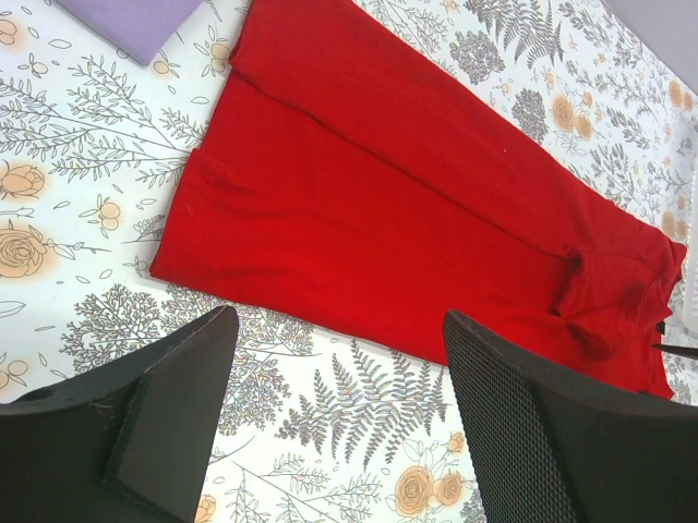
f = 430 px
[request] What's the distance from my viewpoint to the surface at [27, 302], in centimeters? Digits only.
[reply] 23
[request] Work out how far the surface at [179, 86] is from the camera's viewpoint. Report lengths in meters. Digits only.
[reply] 0.27
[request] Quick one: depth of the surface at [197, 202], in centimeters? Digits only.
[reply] 27
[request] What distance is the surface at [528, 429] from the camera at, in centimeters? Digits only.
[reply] 8
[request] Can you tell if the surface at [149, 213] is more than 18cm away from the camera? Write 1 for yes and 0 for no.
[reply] 1
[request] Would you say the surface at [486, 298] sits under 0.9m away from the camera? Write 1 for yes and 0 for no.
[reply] 1
